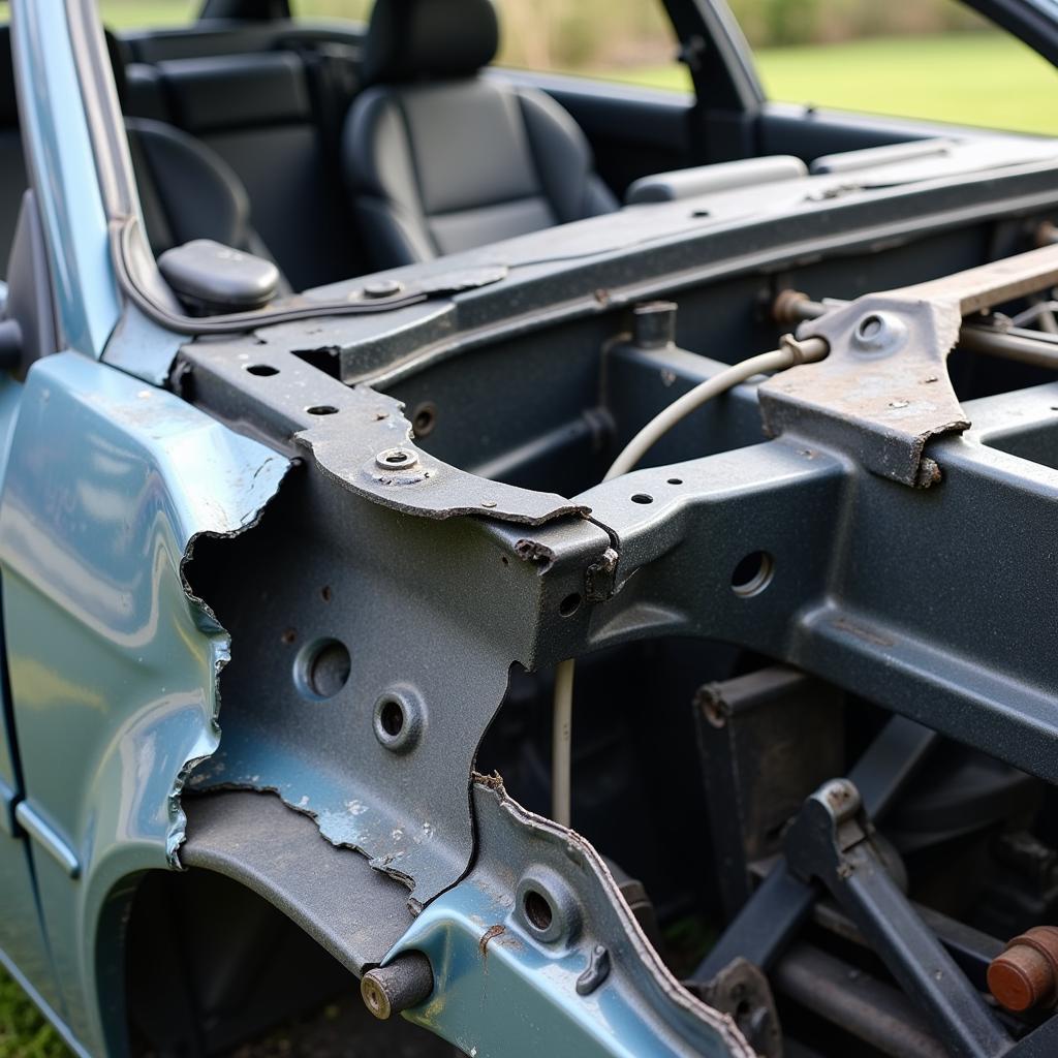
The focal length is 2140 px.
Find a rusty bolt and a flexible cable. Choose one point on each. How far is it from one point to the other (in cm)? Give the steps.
Rusty bolt: pixel (397, 985), depth: about 150.1 cm
Flexible cable: pixel (623, 468), depth: about 178.5 cm
Offset across the image: about 40.8 cm
Depth offset = 178.5 - 150.1 = 28.4 cm
Total distance = sqrt(offset across the image^2 + depth offset^2) = sqrt(40.8^2 + 28.4^2) = 49.7 cm
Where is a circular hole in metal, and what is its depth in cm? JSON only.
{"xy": [399, 719], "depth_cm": 162.2}
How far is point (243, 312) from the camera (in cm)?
193.8
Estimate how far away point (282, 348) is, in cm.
186.7
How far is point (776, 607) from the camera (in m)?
1.748
